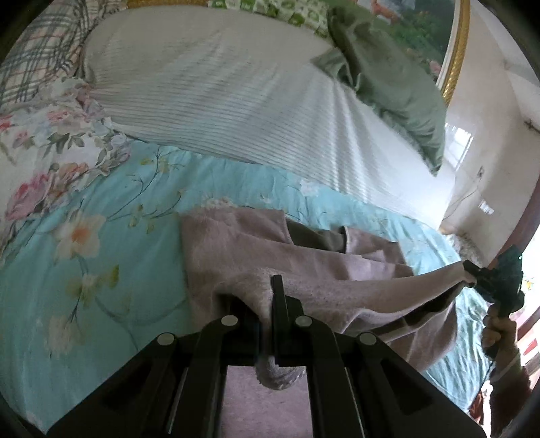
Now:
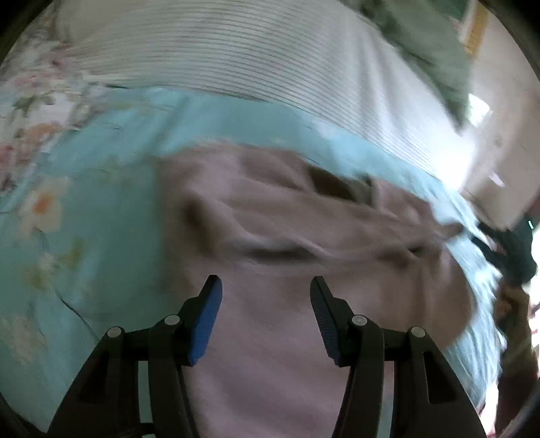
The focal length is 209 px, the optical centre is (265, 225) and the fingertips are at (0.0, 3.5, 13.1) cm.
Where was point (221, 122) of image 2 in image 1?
[222, 182]
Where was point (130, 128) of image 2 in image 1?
[151, 183]
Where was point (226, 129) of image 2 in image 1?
[226, 189]
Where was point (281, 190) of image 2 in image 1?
[266, 241]
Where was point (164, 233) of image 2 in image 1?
[184, 268]
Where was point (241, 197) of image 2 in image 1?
[237, 246]
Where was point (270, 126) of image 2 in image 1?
[261, 188]
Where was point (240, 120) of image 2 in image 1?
[238, 180]
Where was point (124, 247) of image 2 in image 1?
[154, 276]
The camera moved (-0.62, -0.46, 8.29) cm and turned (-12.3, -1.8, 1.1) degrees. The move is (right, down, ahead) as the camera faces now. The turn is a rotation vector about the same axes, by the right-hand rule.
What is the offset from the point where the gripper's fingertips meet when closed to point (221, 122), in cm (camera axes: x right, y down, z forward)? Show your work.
Same point in image 1: (222, 182)
Lens distortion: too large to triangulate
Estimated depth ≈ 26.8 cm
Right of the camera ≈ -6.4 cm
Down from the camera ≈ -14.9 cm
Offset = (right, down, depth) − fingertips = (-6.4, -14.9, 26.8) − (0.0, 3.5, 13.1) = (-6.4, -18.4, 13.7) cm
Between the fingers? no
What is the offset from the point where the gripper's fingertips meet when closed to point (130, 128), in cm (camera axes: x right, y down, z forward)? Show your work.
Same point in image 1: (151, 183)
Lens distortion: too large to triangulate
Estimated depth ≈ 21.2 cm
Right of the camera ≈ -18.0 cm
Down from the camera ≈ -12.9 cm
Offset = (right, down, depth) − fingertips = (-18.0, -12.9, 21.2) − (0.0, 3.5, 13.1) = (-18.0, -16.4, 8.1) cm
Between the fingers? no
